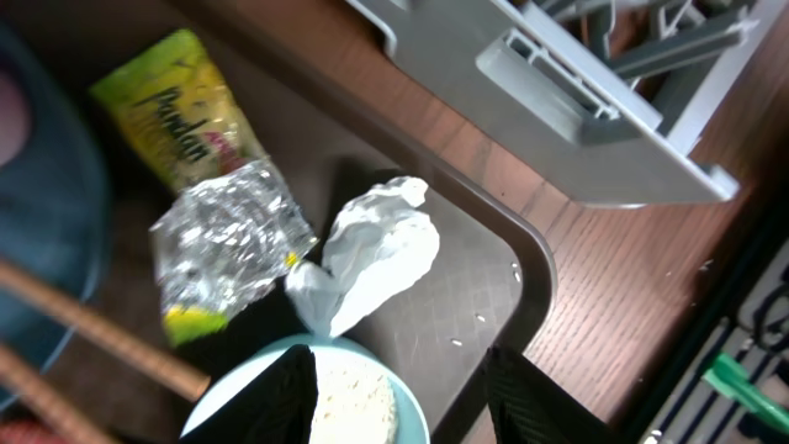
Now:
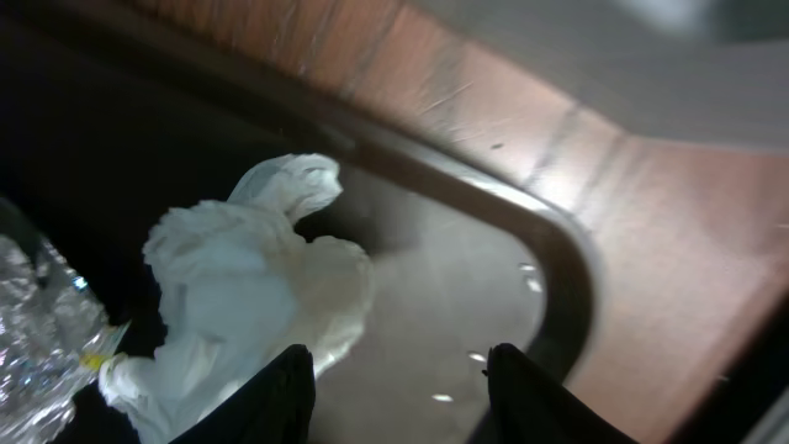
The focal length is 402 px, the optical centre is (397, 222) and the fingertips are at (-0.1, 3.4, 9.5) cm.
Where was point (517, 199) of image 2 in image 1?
[516, 221]
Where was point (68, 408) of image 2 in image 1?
[271, 284]
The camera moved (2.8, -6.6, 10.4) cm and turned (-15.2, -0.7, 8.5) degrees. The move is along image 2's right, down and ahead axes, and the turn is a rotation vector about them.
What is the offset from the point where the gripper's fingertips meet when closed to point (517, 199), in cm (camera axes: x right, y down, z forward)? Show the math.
In image 1: (516, 221)
Lens distortion: small
With the camera's turn undone = (516, 221) rotated by (15.2, 0.7, -8.5) degrees = (517, 93)
Disparity in y = 93 - 199 = -106 px
Pixels from centre = 93 - 222 = -129 px
Depth = (focal length × move down - pixels from centre × move ahead) / disparity = (402 × (-6.6) - (-129) × 10.4) / (-106) = (-2653.2 - (-1341.6)) / (-106) = -1311.6 / (-106) = 12.4 cm
Right of the camera = (x - centre x) × depth / focal length = (517 - 397) × 12.4 / 402 = 3.7 cm
Down from the camera = (y - centre y) × depth / focal length = (199 - 222) × 12.4 / 402 = -0.7 cm
Offset = (right, down, depth) - fingertips = (3.7, -0.7, 12.4) - (-0.1, 3.4, 9.5) = (3.8, -4.1, 2.9) cm
Between the fingers? no
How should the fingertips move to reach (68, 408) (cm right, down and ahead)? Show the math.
In image 1: (271, 284)
Lens distortion: small
With the camera's turn undone = (271, 284) rotated by (15.2, 0.7, -8.5) degrees = (280, 194)
Disparity in y = 194 - 408 = -214 px
Pixels from centre = 194 - 222 = -28 px
Depth = (focal length × move down - pixels from centre × move ahead) / disparity = (402 × (-6.6) - (-28) × 10.4) / (-214) = (-2653.2 - (-291.2)) / (-214) = -2362 / (-214) = 11.0 cm
Right of the camera = (x - centre x) × depth / focal length = (68 - 397) × 11.0 / 402 = -9.0 cm
Down from the camera = (y - centre y) × depth / focal length = (408 - 222) × 11.0 / 402 = 5.1 cm
Offset = (right, down, depth) - fingertips = (-9.0, 5.1, 11.0) - (-0.1, 3.4, 9.5) = (-8.9, 1.7, 1.5) cm
Between the fingers? no
